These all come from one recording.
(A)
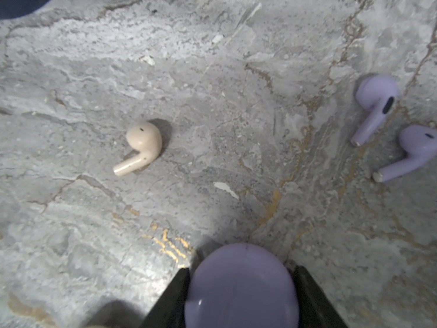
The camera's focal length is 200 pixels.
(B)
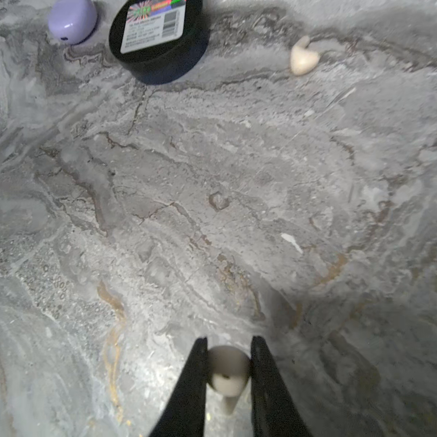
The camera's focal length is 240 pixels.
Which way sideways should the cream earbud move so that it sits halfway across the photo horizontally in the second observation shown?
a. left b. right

a

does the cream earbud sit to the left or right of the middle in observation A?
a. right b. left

b

